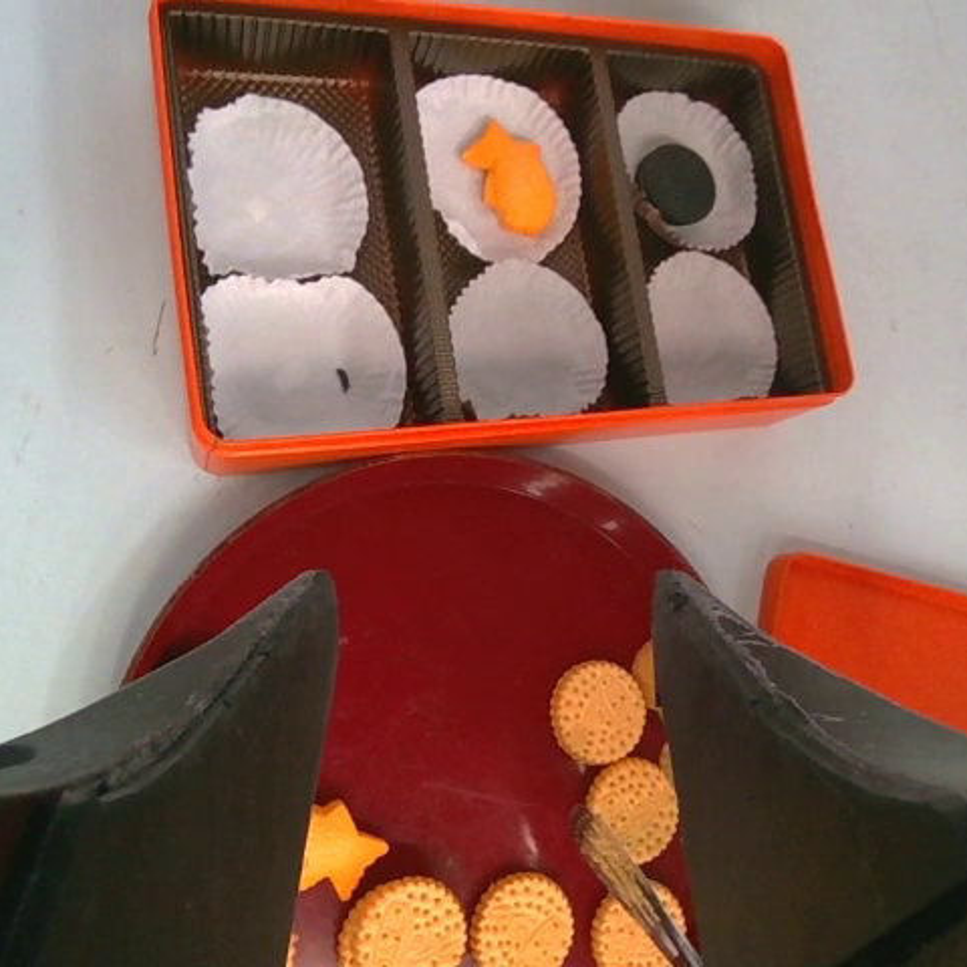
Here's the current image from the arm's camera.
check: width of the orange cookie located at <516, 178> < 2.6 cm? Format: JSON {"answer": false}
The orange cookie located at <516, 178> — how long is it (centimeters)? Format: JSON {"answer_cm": 6}
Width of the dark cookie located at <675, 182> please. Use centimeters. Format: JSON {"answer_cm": 5}
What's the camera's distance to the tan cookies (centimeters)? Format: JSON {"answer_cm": 41}
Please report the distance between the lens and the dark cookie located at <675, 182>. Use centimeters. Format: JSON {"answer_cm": 48}
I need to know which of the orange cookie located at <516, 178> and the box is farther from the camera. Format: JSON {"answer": "orange cookie"}
